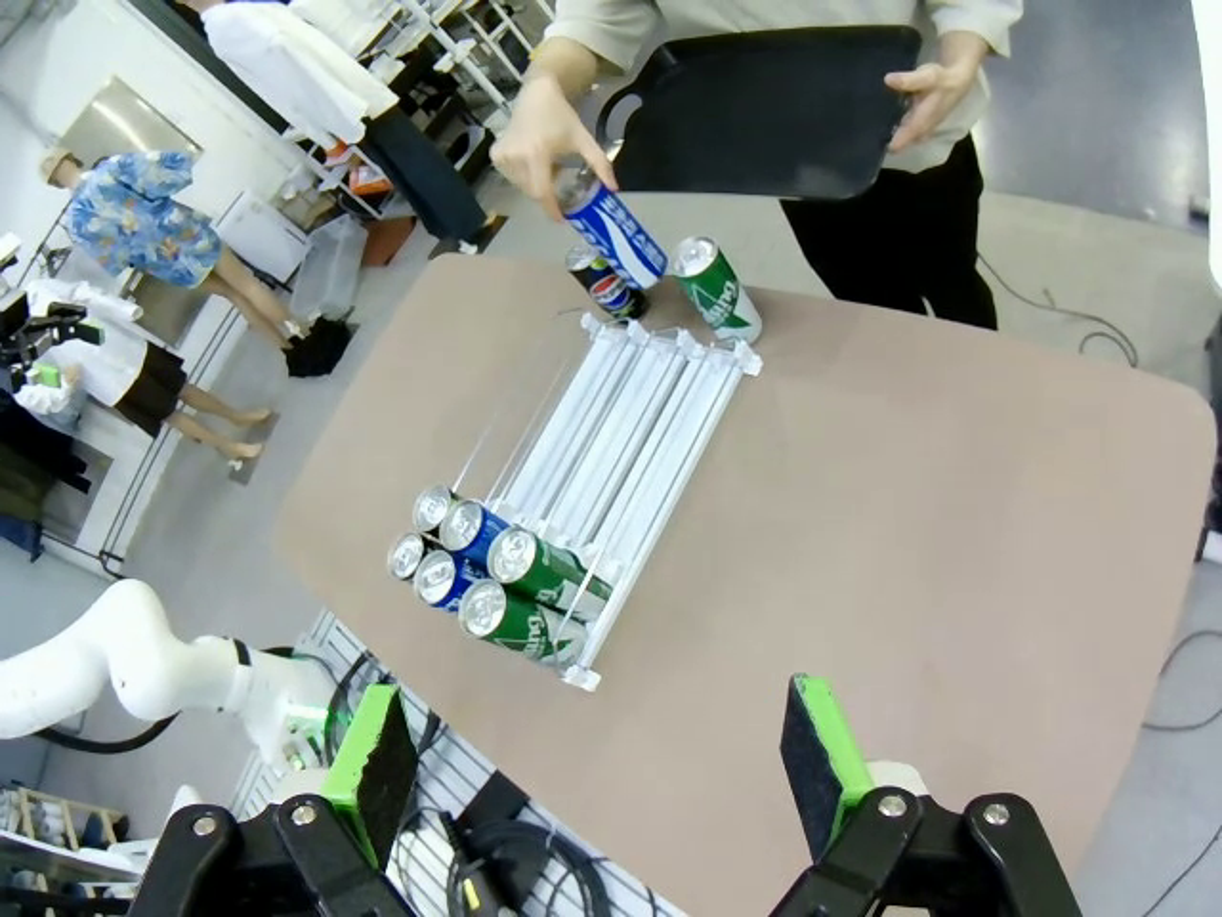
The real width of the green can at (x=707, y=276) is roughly 4.9 cm.
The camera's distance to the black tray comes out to 59.1 cm.
